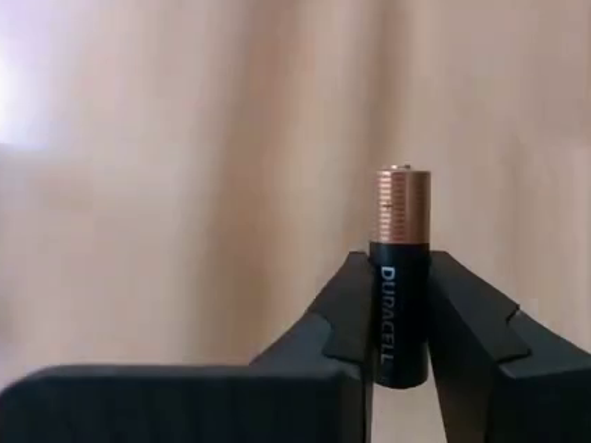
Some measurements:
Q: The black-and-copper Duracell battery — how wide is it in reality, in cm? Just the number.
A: 1.1
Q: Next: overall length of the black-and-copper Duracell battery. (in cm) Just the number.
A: 4.6
